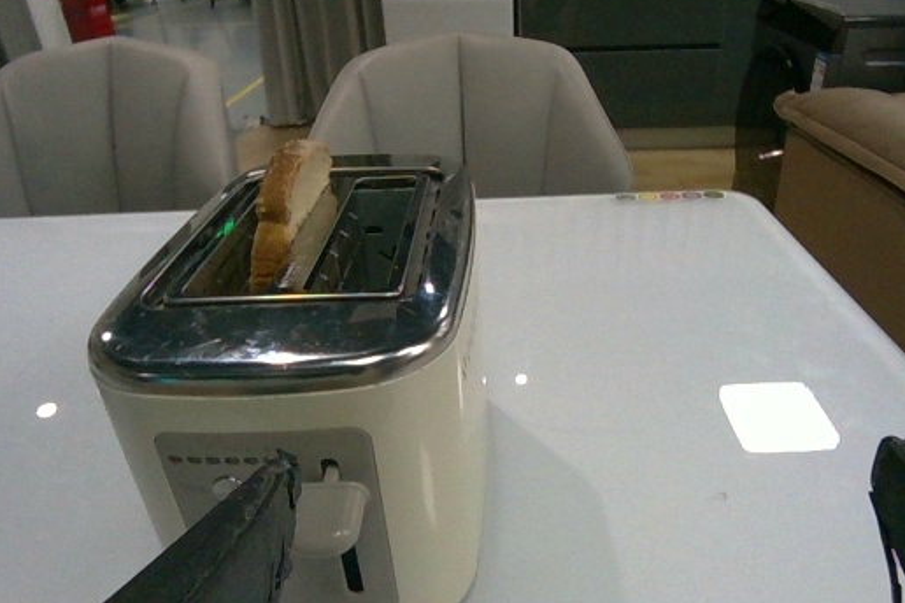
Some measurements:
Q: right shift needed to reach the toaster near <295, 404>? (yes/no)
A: No
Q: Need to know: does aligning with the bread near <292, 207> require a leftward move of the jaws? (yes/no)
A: Yes
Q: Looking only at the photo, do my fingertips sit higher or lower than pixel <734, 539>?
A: Higher
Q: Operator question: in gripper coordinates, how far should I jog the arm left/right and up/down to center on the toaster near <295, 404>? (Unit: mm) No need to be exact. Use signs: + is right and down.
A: (-84, 89)
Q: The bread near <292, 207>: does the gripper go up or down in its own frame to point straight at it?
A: down
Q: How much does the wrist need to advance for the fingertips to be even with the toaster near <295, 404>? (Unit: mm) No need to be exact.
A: 126
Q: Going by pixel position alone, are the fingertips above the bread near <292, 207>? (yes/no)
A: No
